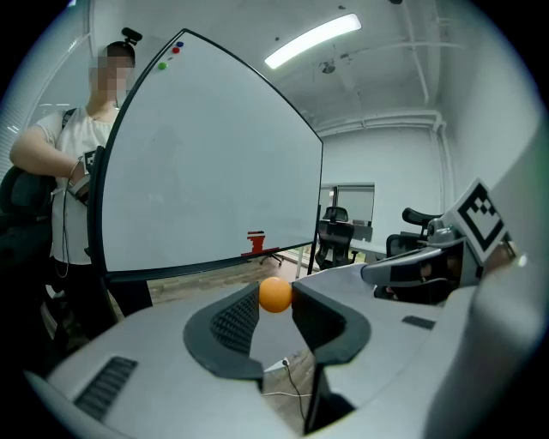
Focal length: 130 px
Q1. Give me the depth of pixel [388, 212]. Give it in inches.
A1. 66.8 in.

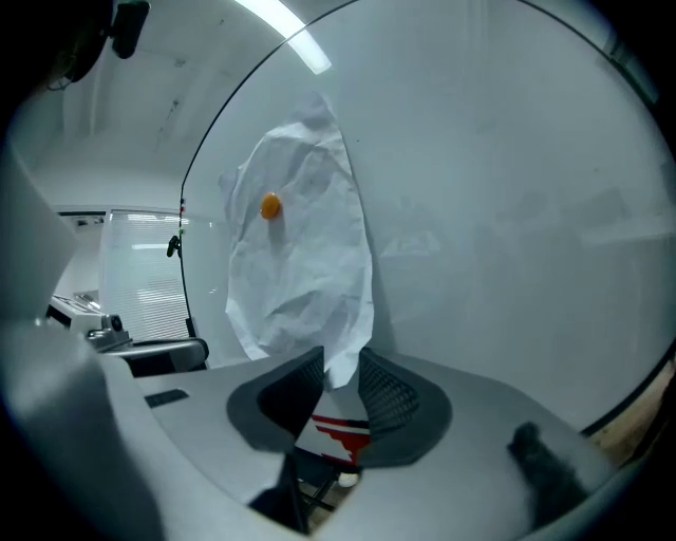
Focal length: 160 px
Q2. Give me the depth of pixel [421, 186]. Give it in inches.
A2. 3.7 in.

